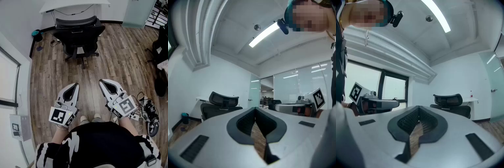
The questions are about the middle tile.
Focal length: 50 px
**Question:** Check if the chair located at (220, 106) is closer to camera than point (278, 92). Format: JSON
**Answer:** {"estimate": true}

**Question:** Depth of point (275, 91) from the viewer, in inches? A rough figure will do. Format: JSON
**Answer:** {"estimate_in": 90}

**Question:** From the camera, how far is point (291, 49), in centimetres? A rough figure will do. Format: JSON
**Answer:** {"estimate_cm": 190}

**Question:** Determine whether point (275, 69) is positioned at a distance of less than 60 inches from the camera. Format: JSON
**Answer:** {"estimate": false}

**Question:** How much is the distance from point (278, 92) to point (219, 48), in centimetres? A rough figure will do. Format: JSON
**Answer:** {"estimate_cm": 364}

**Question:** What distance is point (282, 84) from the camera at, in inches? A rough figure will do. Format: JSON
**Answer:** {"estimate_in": 82}

